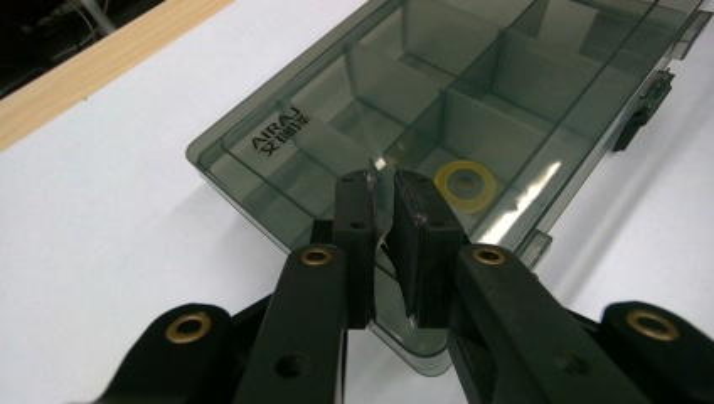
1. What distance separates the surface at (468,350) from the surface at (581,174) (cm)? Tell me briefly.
About 9.6 centimetres, straight-line.
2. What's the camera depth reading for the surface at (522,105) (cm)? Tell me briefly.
20.1 centimetres, roughly.
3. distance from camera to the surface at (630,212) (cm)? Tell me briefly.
About 16.5 centimetres from the camera.
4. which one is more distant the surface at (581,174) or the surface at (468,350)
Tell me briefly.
The surface at (581,174) is deeper.
